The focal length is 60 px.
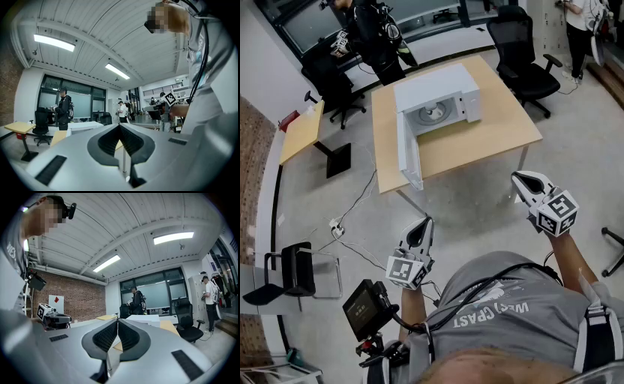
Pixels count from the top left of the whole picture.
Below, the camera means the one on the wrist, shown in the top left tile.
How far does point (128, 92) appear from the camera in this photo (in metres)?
5.789

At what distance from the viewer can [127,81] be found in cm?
373.2

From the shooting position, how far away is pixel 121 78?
3.273m

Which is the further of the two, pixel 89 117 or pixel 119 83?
pixel 119 83

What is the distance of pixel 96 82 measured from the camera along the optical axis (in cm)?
312.1

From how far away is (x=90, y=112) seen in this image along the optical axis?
2905 mm

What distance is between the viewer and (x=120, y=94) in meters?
4.716

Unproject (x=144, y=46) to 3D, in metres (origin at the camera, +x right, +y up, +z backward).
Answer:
(0.770, 1.573, -1.335)

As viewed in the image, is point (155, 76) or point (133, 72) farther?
point (155, 76)

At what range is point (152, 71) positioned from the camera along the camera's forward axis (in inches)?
101.64

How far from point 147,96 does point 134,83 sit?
4.430 m

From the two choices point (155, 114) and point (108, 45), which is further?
point (108, 45)

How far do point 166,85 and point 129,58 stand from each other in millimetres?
6754

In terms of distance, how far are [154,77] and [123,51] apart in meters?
2.584

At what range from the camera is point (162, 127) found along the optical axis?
1.710 metres

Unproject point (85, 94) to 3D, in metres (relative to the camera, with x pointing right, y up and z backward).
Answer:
(-1.978, 0.111, -2.912)

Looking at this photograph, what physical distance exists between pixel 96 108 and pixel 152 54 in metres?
3.883
